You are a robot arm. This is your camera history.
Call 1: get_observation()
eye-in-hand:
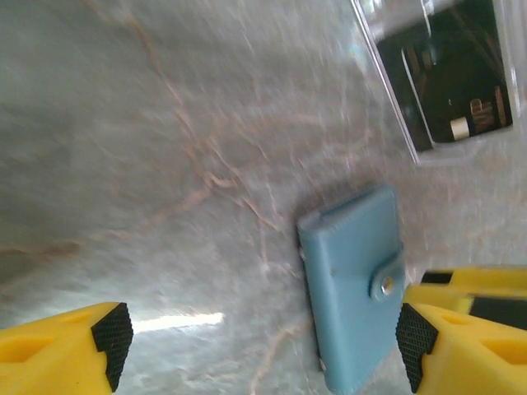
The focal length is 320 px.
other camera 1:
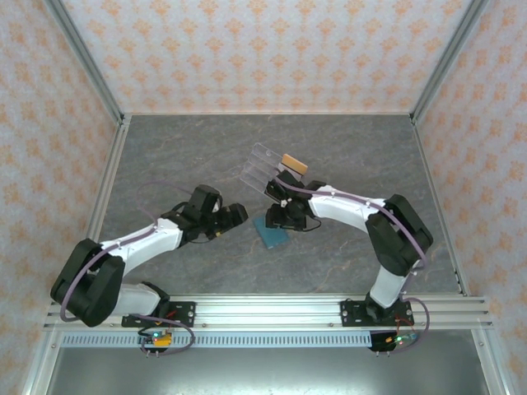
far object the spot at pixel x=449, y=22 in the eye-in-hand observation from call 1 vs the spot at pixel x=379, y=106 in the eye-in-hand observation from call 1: The spot at pixel x=379, y=106 in the eye-in-hand observation from call 1.
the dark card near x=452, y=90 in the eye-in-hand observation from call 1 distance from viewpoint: 187 mm.
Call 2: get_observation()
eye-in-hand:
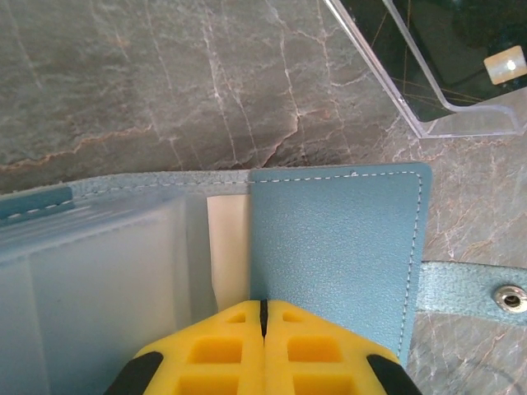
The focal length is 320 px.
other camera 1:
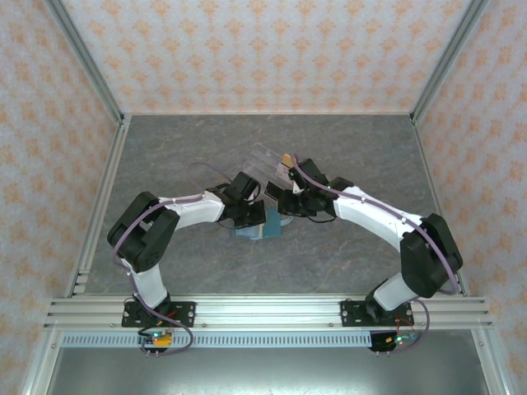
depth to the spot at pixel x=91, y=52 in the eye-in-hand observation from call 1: 105 mm.
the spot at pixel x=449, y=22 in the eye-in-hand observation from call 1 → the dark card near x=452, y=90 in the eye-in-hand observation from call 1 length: 38 mm.
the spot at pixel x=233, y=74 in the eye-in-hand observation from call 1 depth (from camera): 135 mm.
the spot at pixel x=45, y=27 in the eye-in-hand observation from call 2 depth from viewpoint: 61 mm.
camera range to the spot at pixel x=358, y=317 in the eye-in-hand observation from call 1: 176 mm.
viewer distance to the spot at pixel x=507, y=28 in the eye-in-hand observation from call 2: 84 mm.
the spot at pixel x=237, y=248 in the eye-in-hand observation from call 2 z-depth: 86 mm.
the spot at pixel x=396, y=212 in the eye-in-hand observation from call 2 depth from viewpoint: 96 mm.
